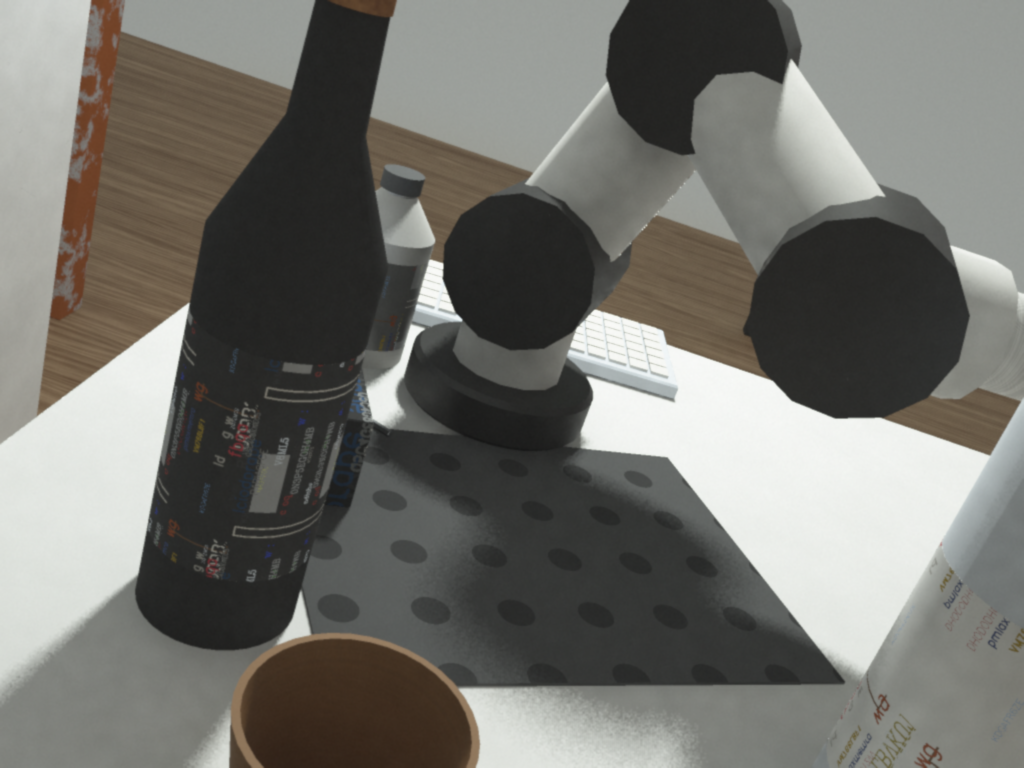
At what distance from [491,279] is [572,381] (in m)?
0.123

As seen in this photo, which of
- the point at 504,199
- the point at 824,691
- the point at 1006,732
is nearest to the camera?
the point at 1006,732

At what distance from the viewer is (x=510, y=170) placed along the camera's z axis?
16.343 ft

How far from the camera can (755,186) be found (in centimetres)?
58.1

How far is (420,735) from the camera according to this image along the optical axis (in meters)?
0.391

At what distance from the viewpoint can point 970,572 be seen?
41.1cm

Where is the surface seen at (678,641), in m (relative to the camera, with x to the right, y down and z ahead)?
(0.093, 0.144, 0.588)

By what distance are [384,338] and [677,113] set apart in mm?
275

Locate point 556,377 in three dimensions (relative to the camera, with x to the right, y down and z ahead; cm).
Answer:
(3.2, -0.5, 75.7)

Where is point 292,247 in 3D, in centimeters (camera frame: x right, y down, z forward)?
(-8.4, -5.2, 39.9)

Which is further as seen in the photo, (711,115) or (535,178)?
(535,178)

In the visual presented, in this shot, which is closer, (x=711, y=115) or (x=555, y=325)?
(x=711, y=115)

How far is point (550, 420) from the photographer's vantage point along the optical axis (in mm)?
724

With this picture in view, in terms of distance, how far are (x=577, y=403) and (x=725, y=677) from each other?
23.7cm

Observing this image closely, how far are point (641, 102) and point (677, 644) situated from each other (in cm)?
31.6

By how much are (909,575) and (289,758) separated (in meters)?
0.508

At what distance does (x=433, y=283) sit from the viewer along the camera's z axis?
92.9cm

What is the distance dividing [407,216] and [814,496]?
37.9 cm

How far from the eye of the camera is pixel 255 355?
1.357 ft

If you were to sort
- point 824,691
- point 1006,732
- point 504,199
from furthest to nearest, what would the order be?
point 504,199 > point 824,691 > point 1006,732

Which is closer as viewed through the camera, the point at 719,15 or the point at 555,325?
the point at 719,15

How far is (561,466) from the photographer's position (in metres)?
0.730

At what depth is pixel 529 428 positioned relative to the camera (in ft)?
2.364
